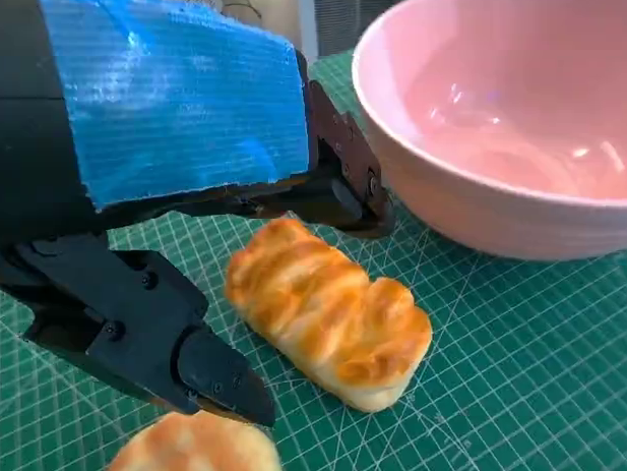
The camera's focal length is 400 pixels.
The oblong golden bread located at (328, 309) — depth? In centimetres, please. about 18 centimetres
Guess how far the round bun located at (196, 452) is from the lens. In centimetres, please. about 15 centimetres
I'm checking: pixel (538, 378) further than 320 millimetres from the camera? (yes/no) no
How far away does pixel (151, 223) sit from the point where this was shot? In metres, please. about 0.28 metres
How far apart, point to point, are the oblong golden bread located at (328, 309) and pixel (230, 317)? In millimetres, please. about 76 millimetres
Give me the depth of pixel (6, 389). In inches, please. about 9 inches
